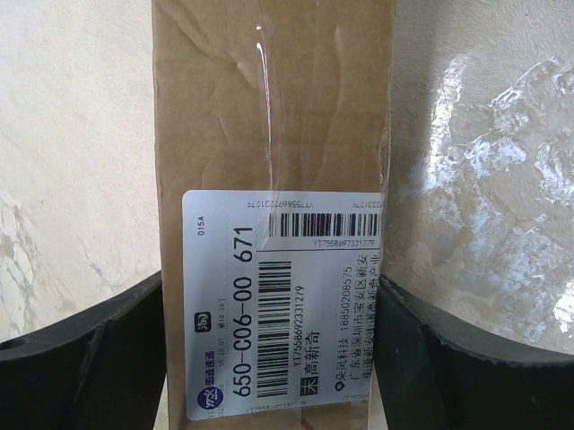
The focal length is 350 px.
What lateral correction lines the TCP up with the label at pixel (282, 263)? Answer in m. Digits only. Positive means right. 0.005
